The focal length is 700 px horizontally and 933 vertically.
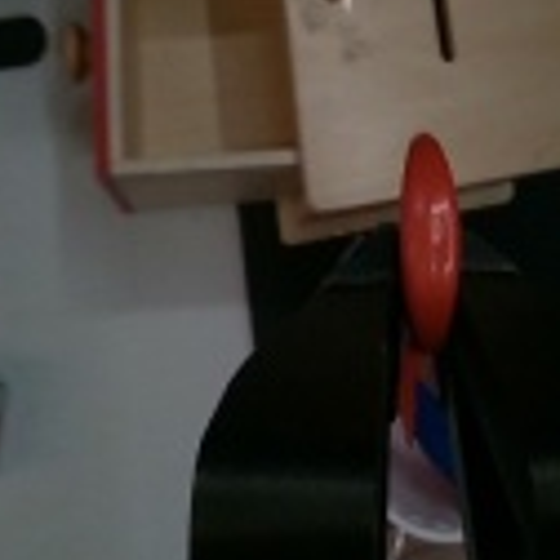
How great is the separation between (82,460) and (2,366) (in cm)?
5.7

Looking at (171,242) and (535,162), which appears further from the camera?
(171,242)

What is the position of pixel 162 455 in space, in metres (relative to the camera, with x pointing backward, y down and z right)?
(-0.408, 0.072, -0.065)

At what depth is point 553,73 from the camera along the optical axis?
34.5 centimetres

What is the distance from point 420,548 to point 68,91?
0.289 m

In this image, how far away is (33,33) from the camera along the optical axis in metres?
0.407

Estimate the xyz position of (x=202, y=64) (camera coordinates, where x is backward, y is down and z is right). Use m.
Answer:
(-0.417, -0.097, -0.047)

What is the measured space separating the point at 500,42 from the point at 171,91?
0.191 metres

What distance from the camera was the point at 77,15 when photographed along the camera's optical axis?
1.350 feet

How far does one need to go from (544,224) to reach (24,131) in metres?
0.327

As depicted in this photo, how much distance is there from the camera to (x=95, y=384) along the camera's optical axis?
0.404 metres

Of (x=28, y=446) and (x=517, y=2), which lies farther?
(x=28, y=446)

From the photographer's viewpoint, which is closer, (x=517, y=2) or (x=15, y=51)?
(x=517, y=2)

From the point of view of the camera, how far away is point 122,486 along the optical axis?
1.326 ft

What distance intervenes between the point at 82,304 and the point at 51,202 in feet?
0.153

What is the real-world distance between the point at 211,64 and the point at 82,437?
0.174 meters

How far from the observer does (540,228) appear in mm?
451

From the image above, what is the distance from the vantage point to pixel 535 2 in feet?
1.135

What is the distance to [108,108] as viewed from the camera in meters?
0.319

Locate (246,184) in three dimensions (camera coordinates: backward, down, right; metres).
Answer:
(-0.382, -0.039, -0.018)

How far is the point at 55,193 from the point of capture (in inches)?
15.96
